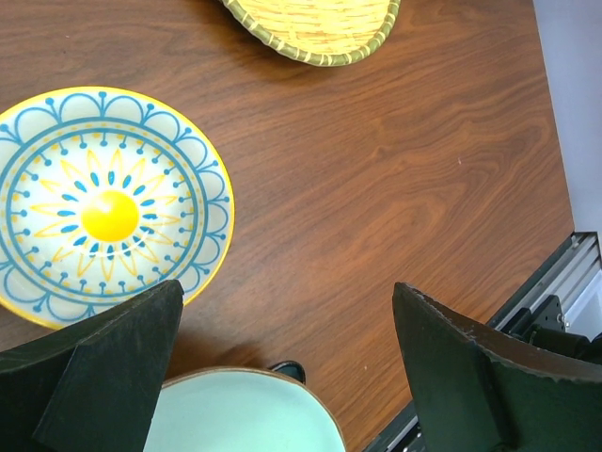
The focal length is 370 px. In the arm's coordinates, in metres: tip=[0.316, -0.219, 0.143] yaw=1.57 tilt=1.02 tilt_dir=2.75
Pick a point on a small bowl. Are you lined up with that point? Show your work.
Small bowl: at (118, 200)
Spot straight below the gripper: (195, 273)
Gap right in the image ≈ -0.051 m
Gap up in the image ≈ 0.045 m
Image right, in the arm's axes = (cos(yaw), sin(yaw)) = (cos(1.57), sin(1.57)) = (0.001, 1.000)
Image up, in the arm's axes = (-sin(yaw), cos(yaw)) = (-1.000, 0.001)
Move = gap right × image right + gap up × image up = -0.051 × (0.001, 1.000) + 0.045 × (-1.000, 0.001) = (-0.045, -0.051) m
Target = tip + move = (0.316, -0.219) + (-0.045, -0.051) = (0.271, -0.270) m
Distance to move = √((-0.045)² + (-0.051)²) = 0.068 m
Lined up (within 0.02 m)? 0.068 ≥ 0.02, so no
